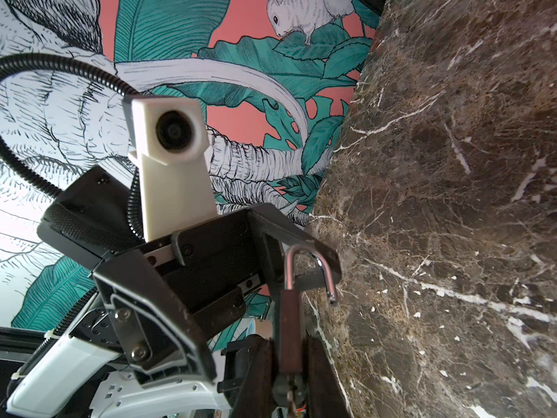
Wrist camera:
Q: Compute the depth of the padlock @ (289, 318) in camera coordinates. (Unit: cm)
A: Around 8.4 cm.
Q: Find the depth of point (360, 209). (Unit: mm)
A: Around 413 mm.
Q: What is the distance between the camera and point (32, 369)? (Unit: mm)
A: Around 264 mm.
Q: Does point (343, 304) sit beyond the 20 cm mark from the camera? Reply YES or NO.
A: YES.
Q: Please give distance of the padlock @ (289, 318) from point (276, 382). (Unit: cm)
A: Around 2.0 cm.
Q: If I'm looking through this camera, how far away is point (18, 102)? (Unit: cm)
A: Around 48.7 cm.
